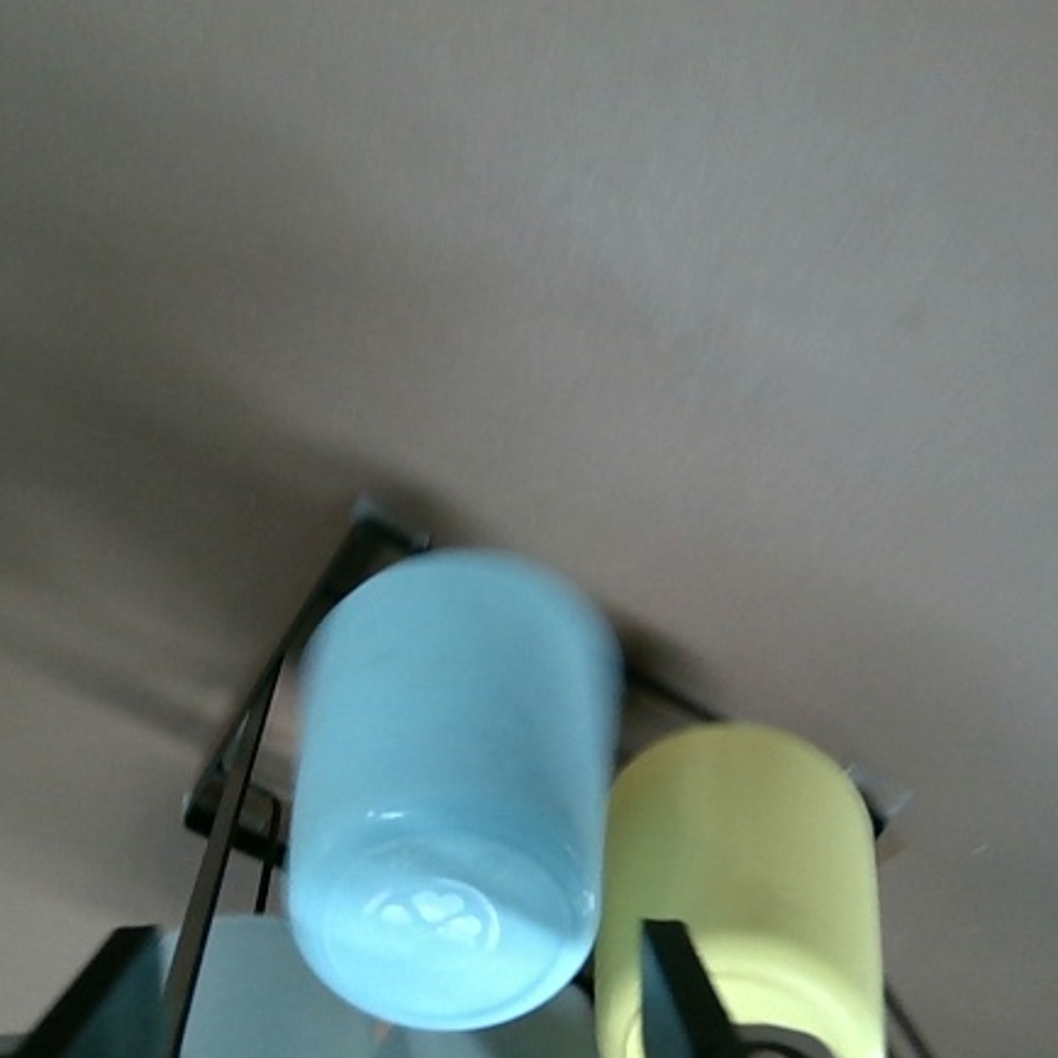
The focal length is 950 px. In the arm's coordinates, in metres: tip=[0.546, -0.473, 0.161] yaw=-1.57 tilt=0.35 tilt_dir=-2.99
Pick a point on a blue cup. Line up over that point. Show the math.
Blue cup: pixel (444, 781)
Spot straight below the gripper: (403, 899)
Gap right in the picture ≈ 0.009 m
Gap up in the picture ≈ 0.019 m
Picture right, in the arm's axes = (cos(yaw), sin(yaw)) = (cos(-1.57), sin(-1.57)) = (0.001, -1.000)
Picture up, in the arm's axes = (-sin(yaw), cos(yaw)) = (1.000, 0.001)
Move = gap right × picture right + gap up × picture up = 0.009 × (0.001, -1.000) + 0.019 × (1.000, 0.001) = (0.019, -0.009) m
New position = tip + move = (0.546, -0.473) + (0.019, -0.009) = (0.565, -0.482) m
Distance to move = √(0.019² + (-0.009)²) = 0.021 m
Lined up before moving (within 0.02 m)? 0.021 ≥ 0.02, so no
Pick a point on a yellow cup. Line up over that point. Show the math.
Yellow cup: pixel (749, 903)
Spot straight below the gripper: (403, 899)
Gap right in the picture ≈ 0.079 m
Gap up in the picture ≈ -0.033 m
Picture right, in the arm's axes = (cos(yaw), sin(yaw)) = (cos(-1.57), sin(-1.57)) = (0.001, -1.000)
Picture up, in the arm's axes = (-sin(yaw), cos(yaw)) = (1.000, 0.001)
Move = gap right × picture right + gap up × picture up = 0.079 × (0.001, -1.000) + (-0.033) × (1.000, 0.001) = (-0.033, -0.079) m
New position = tip + move = (0.546, -0.473) + (-0.033, -0.079) = (0.513, -0.552) m
Distance to move = √((-0.033)² + (-0.079)²) = 0.086 m
Lined up before moving (within 0.02 m)? 0.086 ≥ 0.02, so no
